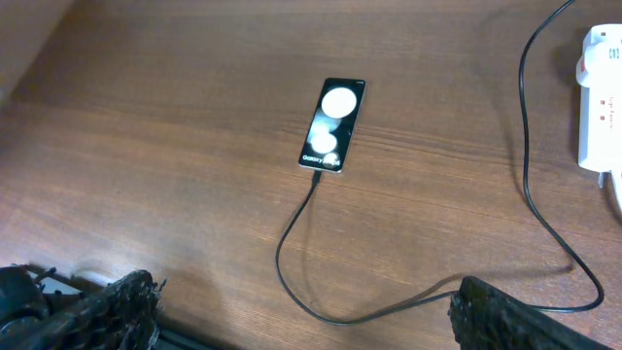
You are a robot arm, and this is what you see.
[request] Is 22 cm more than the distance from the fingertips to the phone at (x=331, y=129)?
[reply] No
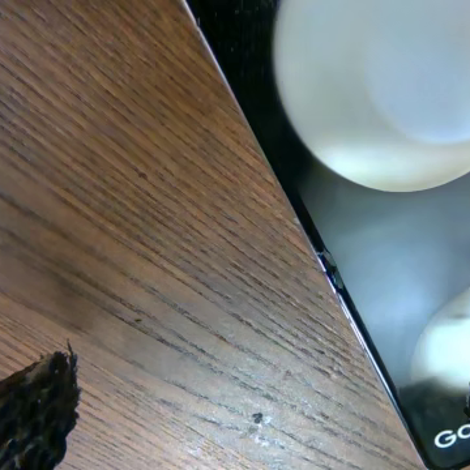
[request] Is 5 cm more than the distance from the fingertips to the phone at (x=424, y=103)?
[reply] No
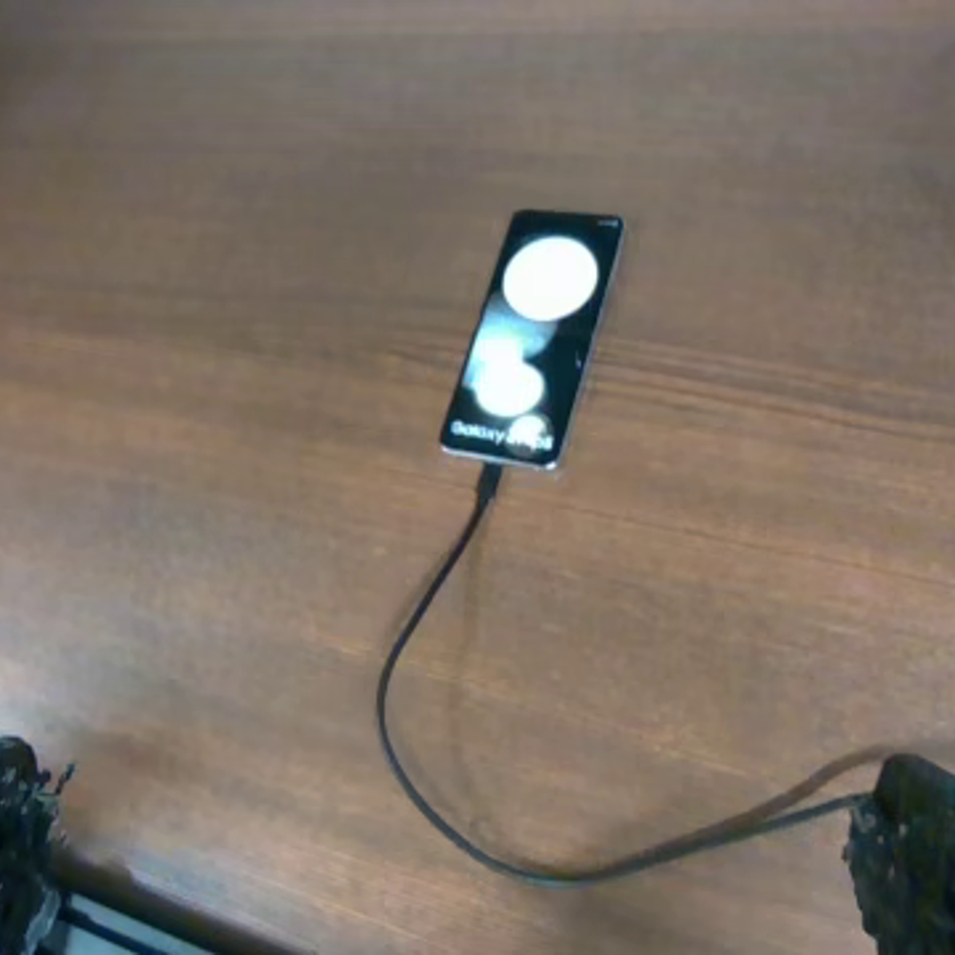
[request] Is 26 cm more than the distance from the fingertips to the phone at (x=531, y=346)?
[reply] No
